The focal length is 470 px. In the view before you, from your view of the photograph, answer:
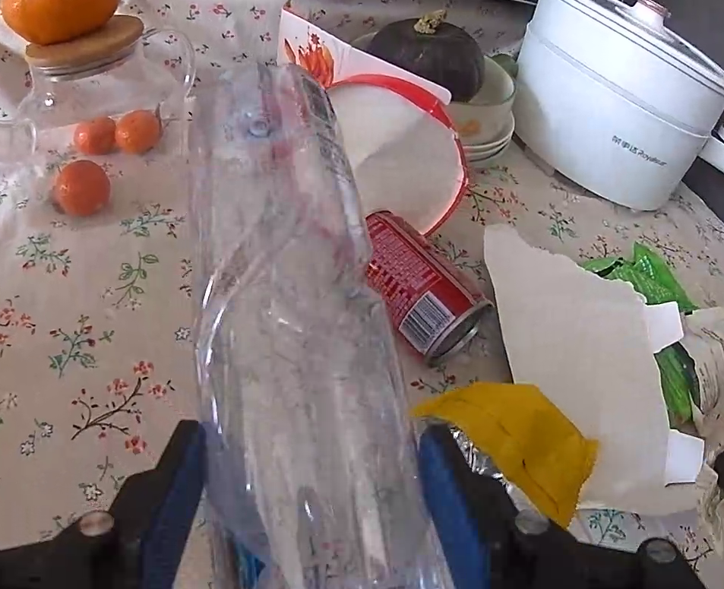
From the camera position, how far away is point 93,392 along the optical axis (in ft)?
0.701

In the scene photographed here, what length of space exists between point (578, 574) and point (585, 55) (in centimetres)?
40.1

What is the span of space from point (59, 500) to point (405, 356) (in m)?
0.203

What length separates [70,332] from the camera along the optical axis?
0.761 feet

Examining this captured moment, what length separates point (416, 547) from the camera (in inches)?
4.00

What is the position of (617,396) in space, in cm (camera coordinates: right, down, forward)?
(15.9, 6.0, 25.3)

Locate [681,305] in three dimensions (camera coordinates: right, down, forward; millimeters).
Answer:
(274, 6, 330)

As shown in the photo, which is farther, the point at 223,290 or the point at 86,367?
the point at 86,367

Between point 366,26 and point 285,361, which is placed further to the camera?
point 366,26

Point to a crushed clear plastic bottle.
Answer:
(295, 332)

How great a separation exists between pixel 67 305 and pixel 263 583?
0.227 meters

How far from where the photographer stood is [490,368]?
0.272m

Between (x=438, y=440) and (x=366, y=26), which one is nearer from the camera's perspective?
(x=438, y=440)

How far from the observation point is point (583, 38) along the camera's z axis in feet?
1.068

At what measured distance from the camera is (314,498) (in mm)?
103

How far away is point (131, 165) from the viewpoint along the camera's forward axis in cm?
33.3

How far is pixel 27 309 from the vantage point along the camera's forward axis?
23.5cm

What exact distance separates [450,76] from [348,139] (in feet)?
0.380
